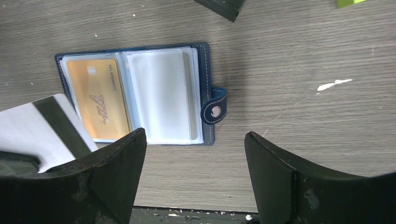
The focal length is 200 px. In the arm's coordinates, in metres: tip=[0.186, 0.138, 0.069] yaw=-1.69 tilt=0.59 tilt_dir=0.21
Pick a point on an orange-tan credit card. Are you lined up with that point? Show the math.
Orange-tan credit card: at (97, 100)
Where the gripper would land: (205, 115)
Error right in the picture ≈ -0.113 m
Error up in the picture ≈ 0.009 m
Picture right, in the arm's axes = (cos(yaw), sin(yaw)) = (cos(-1.69), sin(-1.69)) = (-0.119, -0.993)
Picture up, in the arm's axes = (-sin(yaw), cos(yaw)) = (0.993, -0.119)
Move = error right × picture right + error up × picture up = -0.113 × (-0.119, -0.993) + 0.009 × (0.993, -0.119) = (0.022, 0.111) m
New position = tip + move = (0.186, 0.138) + (0.022, 0.111) = (0.208, 0.249) m
Length of the move = √(0.022² + 0.111²) = 0.113 m
Lined up (within 0.02 m)? 0.113 ≥ 0.02, so no
